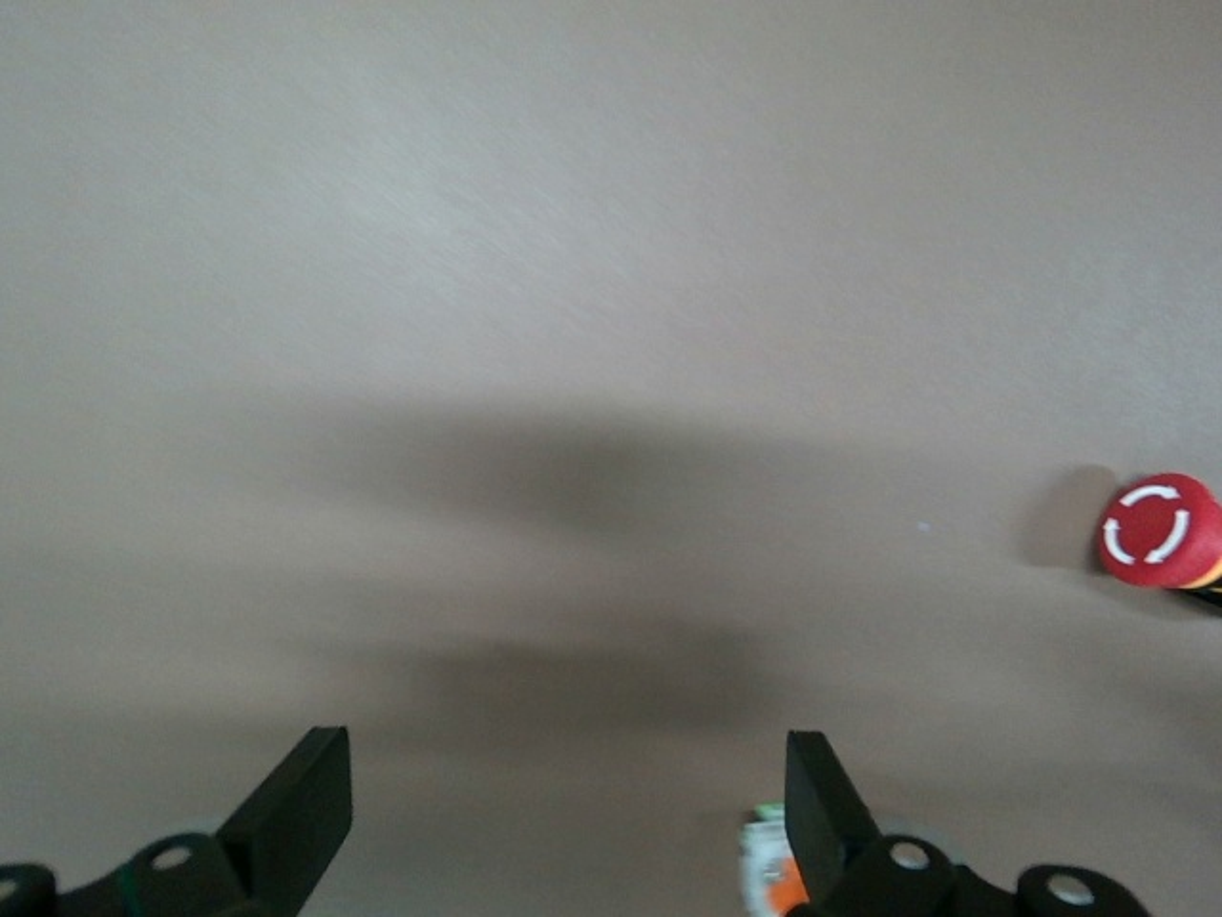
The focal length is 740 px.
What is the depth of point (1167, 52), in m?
0.228
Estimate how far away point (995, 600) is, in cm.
25.6
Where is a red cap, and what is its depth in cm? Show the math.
Position in the image: (1159, 530)
Edges: (1159, 474), (1159, 585)
Size in pixels = 585 - 474 = 111 px
Physical size ≈ 3.6 cm
Distance from the camera = focal length · physical size / size in pixels = 740 · 3.6 / 111 = 24.0 cm
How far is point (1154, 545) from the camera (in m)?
0.231
